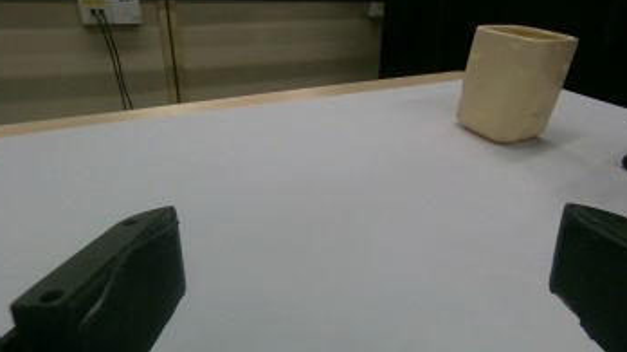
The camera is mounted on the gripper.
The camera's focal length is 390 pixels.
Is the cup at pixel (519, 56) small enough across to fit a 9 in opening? Yep
